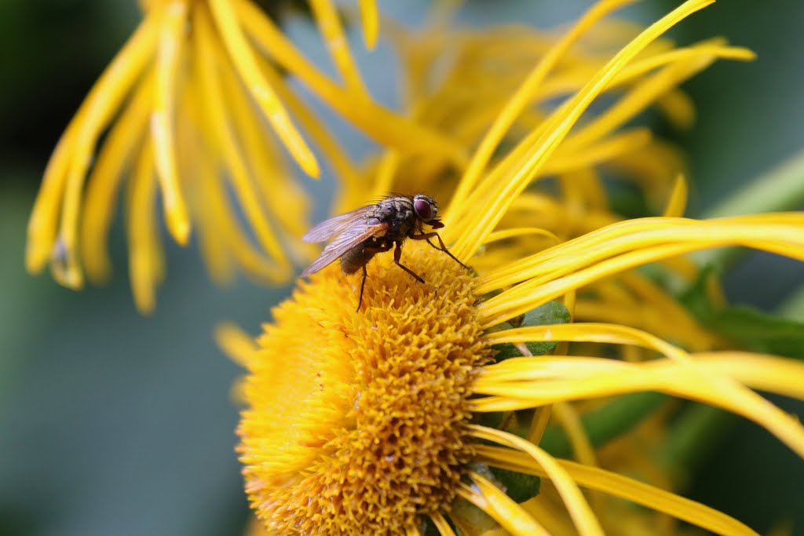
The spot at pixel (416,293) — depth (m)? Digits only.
0.072
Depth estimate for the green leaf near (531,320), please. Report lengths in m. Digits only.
0.070
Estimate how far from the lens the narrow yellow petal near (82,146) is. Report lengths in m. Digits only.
0.089
